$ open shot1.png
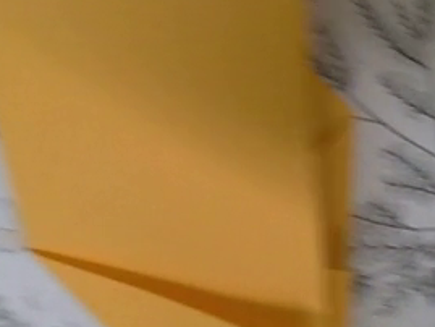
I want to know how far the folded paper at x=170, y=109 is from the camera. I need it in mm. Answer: About 152 mm
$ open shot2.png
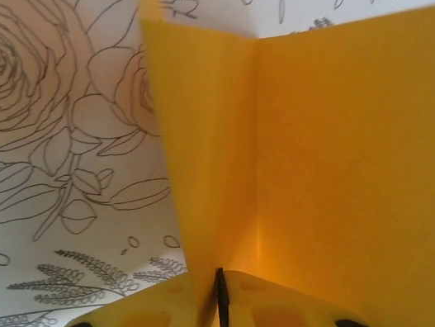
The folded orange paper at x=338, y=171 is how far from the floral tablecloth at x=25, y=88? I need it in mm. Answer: About 79 mm
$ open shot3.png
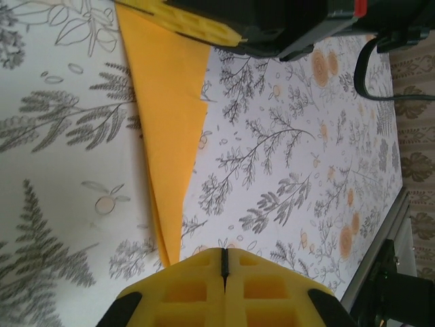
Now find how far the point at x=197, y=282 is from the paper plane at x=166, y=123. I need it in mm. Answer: About 87 mm
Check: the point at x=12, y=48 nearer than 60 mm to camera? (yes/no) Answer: No
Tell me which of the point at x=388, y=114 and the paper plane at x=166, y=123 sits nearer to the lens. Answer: The paper plane at x=166, y=123
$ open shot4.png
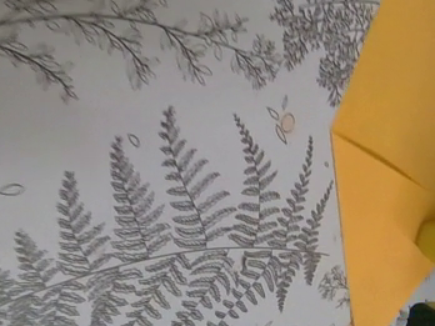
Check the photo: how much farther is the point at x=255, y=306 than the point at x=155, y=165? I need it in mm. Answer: About 53 mm
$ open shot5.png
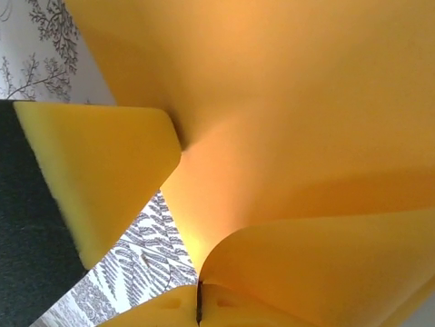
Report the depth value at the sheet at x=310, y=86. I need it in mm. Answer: About 67 mm
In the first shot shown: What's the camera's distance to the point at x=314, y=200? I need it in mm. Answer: About 151 mm
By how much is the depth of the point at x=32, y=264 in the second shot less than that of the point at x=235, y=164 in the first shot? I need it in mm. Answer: 69 mm
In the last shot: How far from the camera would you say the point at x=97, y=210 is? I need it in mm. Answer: About 70 mm
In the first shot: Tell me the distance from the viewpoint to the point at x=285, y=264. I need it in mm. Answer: About 157 mm
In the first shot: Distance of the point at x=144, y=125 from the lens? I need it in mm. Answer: About 156 mm
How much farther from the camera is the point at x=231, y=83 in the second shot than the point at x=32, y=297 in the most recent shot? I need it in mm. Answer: 30 mm
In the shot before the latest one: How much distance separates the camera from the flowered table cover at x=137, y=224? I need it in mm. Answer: About 157 mm
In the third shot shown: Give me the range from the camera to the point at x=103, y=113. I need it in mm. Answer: About 116 mm
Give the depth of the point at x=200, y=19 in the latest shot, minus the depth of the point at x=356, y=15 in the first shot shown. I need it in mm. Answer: -94 mm
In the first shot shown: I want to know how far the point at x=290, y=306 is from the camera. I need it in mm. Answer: About 161 mm
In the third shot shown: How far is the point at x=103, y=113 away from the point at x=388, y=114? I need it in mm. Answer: About 539 mm
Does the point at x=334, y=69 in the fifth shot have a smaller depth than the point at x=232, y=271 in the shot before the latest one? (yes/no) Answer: Yes
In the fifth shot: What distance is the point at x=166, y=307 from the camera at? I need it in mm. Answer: About 77 mm
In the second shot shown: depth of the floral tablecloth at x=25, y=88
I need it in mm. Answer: About 71 mm
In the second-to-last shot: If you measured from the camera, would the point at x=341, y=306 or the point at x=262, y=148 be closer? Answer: The point at x=262, y=148
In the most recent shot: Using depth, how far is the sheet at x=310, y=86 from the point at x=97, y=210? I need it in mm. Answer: About 48 mm
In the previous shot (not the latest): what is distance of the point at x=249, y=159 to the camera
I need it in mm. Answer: About 183 mm
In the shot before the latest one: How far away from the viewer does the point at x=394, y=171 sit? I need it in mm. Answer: About 238 mm
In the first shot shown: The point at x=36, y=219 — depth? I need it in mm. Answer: About 182 mm
